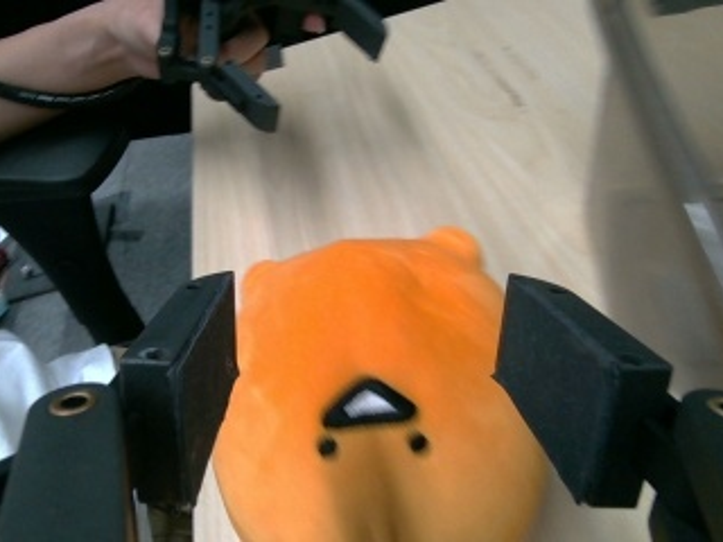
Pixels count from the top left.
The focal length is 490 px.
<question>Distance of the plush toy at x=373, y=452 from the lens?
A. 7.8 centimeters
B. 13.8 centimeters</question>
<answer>B</answer>
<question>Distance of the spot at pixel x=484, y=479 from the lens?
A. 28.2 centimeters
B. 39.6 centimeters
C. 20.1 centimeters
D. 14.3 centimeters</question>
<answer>D</answer>
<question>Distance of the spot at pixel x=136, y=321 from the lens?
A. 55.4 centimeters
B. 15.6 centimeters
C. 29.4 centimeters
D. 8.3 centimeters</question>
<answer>A</answer>
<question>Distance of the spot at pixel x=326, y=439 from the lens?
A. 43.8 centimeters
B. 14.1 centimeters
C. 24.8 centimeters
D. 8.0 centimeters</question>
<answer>B</answer>
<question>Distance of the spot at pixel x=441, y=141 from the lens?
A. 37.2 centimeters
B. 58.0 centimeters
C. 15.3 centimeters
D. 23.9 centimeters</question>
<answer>A</answer>
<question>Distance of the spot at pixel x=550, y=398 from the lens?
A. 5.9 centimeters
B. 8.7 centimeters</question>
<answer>B</answer>
